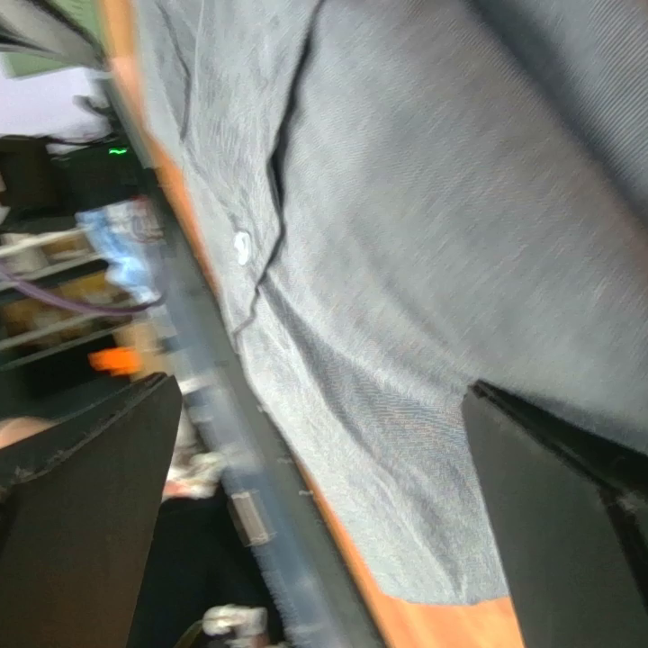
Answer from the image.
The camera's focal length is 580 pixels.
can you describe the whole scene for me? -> a grey garment with a button is spread over an orange-brown wooden surface, with two dark gripper jaws in the foreground. off to the left is a blurry, cluttered background with shelves, a purple cable and a small bright orange item.
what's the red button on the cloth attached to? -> the button is white, not red, and it's on the grey fabric.
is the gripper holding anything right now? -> no, its jaws are open and nothing is gripped between them.
to reach the shirt near (462,229) do the jaws go right? -> Yep
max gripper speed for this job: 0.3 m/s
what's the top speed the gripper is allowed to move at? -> the gripper can move at up to 0.3 m/s.
